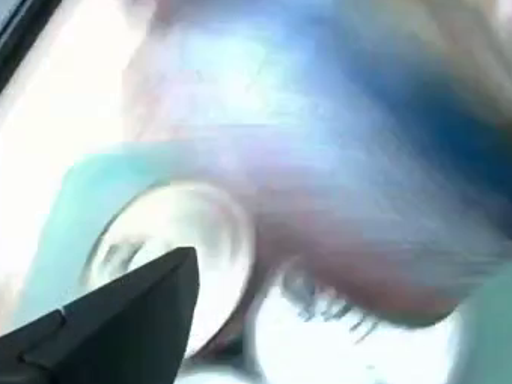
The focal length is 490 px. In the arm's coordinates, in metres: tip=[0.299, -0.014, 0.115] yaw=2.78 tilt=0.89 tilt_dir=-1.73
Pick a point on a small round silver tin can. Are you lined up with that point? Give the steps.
Small round silver tin can: pixel (360, 374)
Where the gripper would land if lowered vertically: (408, 346)
Error right in the image ≈ -0.021 m
Error up in the image ≈ -0.010 m
Image right, in the arm's axes = (cos(yaw), sin(yaw)) = (cos(2.78), sin(2.78)) = (-0.935, 0.354)
Image up, in the arm's axes = (-sin(yaw), cos(yaw)) = (-0.354, -0.935)
Move = error right · image right + error up · image up = -0.021 · (-0.935, 0.354) + (-0.010) · (-0.354, -0.935) = (0.023, 0.002) m
Target = tip + move = (0.299, -0.014) + (0.023, 0.002) = (0.322, -0.012) m
Distance to move = √(0.023² + 0.002²) = 0.023 m
Lined up (within 0.02 m)? 0.023 ≥ 0.02, so no
